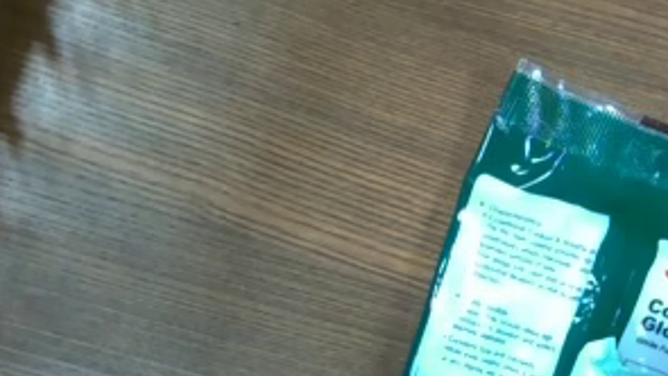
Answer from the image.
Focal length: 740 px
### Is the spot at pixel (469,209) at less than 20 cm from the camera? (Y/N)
N.

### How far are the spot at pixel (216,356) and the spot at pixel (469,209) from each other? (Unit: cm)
11.0 cm.

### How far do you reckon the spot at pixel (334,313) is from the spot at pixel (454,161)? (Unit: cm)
7.4 cm.

